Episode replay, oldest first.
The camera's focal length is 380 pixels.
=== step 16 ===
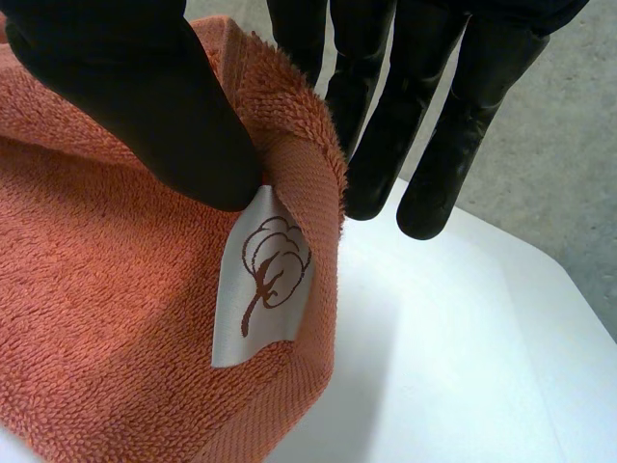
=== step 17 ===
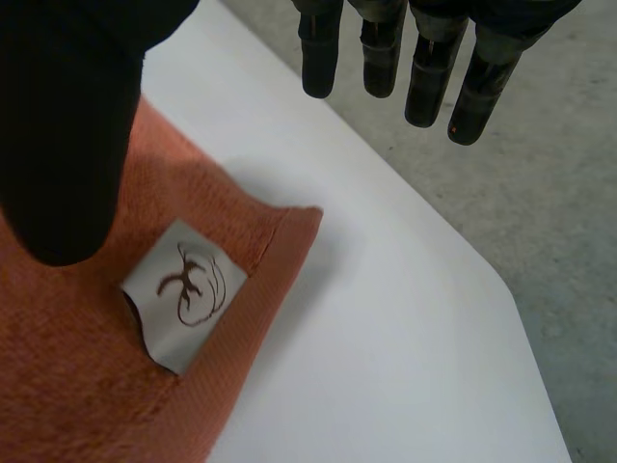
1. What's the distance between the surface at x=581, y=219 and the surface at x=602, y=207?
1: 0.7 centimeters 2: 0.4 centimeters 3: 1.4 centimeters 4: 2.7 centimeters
4
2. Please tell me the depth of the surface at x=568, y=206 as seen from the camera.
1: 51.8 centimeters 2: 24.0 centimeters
1
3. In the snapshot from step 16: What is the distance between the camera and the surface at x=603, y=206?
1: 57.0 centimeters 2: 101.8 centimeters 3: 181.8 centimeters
1
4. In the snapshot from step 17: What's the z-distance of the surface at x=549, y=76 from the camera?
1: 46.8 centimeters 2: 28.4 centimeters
1
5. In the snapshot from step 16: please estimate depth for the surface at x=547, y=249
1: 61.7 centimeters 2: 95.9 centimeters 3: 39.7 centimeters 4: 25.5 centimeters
1
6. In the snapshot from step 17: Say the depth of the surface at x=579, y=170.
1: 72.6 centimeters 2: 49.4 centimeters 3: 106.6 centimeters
2
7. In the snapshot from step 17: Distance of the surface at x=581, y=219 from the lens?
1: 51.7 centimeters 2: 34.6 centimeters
1
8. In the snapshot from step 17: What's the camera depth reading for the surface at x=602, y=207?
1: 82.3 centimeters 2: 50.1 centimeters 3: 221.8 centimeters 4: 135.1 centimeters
2
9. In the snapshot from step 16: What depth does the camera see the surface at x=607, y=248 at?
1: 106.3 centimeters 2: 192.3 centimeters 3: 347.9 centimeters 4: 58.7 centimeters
4
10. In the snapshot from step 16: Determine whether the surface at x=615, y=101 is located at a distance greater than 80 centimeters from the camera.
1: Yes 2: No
2
